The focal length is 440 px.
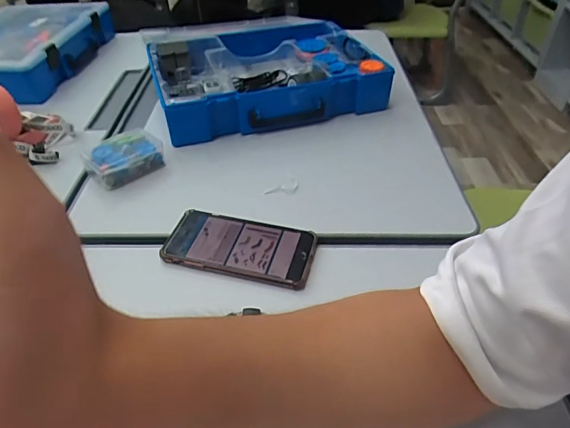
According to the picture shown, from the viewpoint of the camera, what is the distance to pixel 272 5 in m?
2.249

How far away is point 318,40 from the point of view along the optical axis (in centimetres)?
77.5

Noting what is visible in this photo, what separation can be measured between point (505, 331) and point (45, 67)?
836mm

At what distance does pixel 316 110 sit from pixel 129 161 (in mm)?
284

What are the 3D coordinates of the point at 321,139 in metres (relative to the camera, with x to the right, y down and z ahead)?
(0.056, -0.114, 0.674)

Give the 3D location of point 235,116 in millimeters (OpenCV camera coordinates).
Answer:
(-72, -144, 644)

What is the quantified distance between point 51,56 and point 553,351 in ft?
2.935

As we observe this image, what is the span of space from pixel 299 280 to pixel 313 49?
0.471 m

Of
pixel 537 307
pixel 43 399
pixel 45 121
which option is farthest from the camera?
pixel 45 121

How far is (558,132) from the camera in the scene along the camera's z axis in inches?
68.08

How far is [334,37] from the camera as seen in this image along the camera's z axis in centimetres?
79.3

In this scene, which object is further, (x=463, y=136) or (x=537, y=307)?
(x=463, y=136)

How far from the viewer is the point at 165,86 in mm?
655

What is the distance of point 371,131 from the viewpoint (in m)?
0.688

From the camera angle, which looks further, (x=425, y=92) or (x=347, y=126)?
(x=425, y=92)

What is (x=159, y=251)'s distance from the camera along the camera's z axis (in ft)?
1.566

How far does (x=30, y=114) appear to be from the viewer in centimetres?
70.2

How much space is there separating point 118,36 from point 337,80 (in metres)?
0.582

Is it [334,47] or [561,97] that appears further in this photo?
[561,97]

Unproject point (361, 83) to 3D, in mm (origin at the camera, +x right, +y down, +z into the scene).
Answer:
(117, -200, 675)

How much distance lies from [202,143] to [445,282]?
456mm

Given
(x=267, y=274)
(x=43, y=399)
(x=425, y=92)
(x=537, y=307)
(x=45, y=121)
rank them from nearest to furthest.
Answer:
(x=43, y=399), (x=537, y=307), (x=267, y=274), (x=45, y=121), (x=425, y=92)

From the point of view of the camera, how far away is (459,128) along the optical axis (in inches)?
68.46
